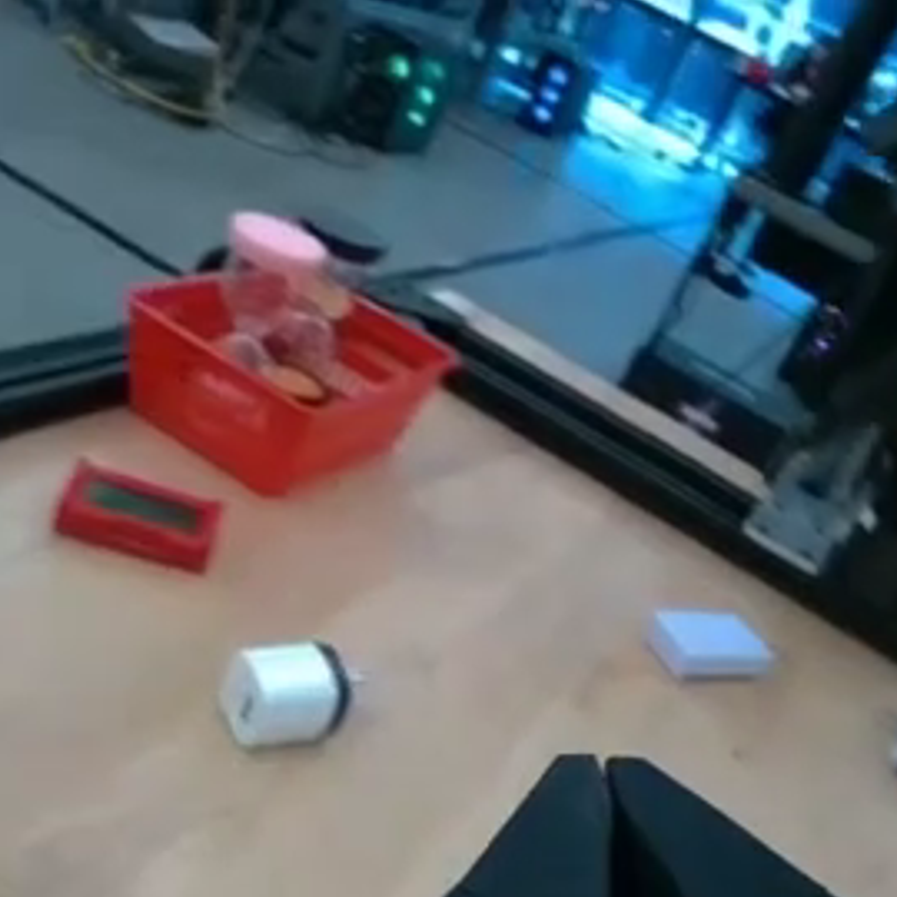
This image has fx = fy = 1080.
A card covers exactly one half of the image, left or right. Which half must it be if the white plug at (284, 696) is hidden? left
Suppose a camera move to centre the white plug is too large. Which side of centre will the white plug end up on, left or right? right
